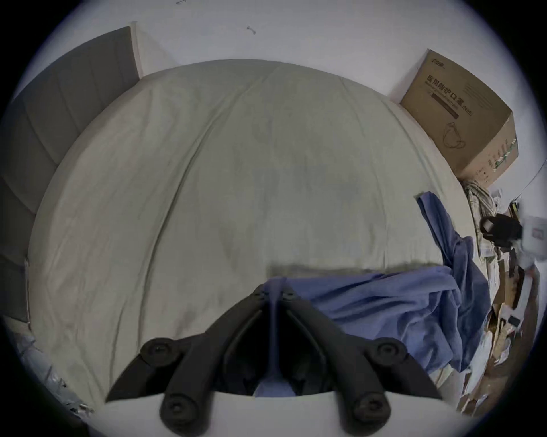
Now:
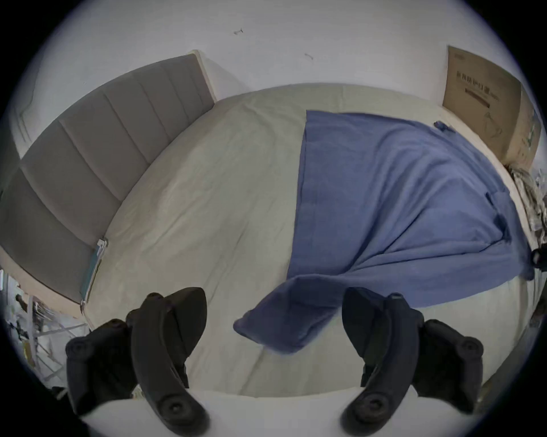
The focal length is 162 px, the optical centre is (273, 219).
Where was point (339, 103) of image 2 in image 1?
[252, 85]
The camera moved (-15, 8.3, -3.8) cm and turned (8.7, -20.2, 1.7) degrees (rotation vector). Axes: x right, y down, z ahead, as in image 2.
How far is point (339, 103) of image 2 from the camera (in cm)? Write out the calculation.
In image 1: (252, 85)
Lens distortion: too large to triangulate
Estimated depth: about 40.5 cm
